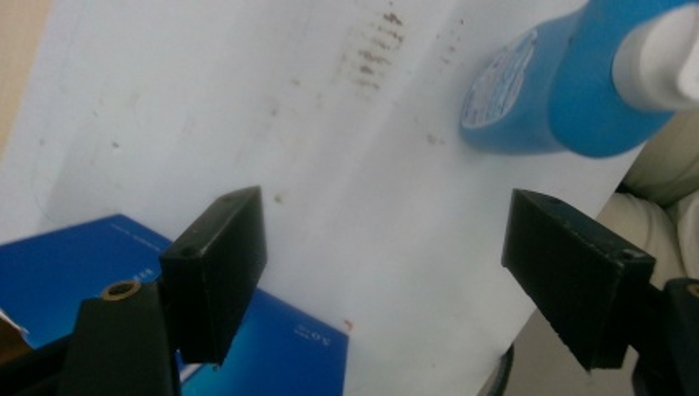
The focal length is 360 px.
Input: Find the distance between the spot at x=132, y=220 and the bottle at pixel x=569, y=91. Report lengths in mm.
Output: 350 mm
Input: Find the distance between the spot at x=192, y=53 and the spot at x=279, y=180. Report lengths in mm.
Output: 131 mm
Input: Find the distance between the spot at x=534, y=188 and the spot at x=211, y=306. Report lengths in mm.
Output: 304 mm
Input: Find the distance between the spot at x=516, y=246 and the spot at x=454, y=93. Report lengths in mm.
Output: 219 mm
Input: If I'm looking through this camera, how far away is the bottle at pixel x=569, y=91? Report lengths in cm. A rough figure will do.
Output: 14 cm
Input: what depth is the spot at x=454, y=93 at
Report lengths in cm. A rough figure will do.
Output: 30 cm
